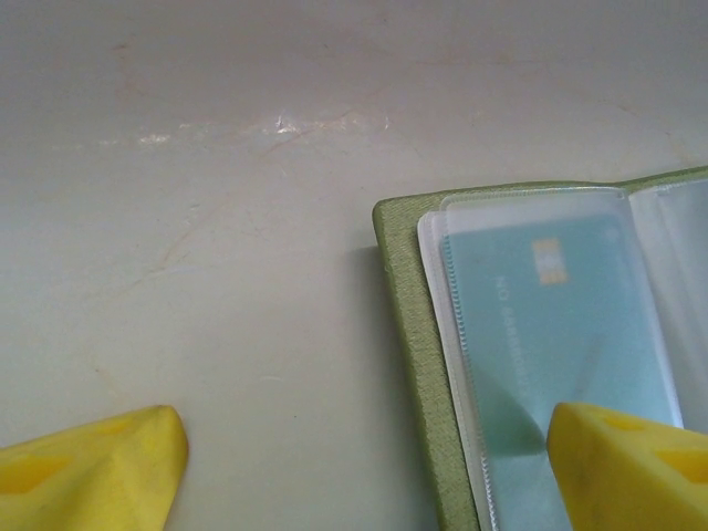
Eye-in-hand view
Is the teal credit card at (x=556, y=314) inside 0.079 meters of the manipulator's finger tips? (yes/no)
Yes
